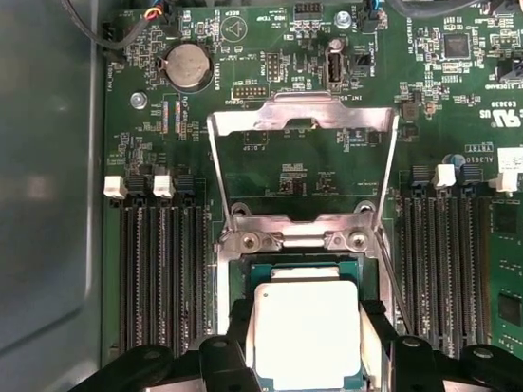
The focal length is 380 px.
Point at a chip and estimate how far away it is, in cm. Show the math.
Position in the image: (456, 43)
Edges: (443, 46), (469, 46)
Apparent span = 469 - 443 = 26 px
True span ≈ 1.2 cm
Depth = focal length * true span / apparent span = 380 * 1.2 / 26 = 17.5 cm
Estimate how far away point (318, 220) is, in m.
0.159
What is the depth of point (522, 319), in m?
0.139
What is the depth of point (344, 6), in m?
0.174
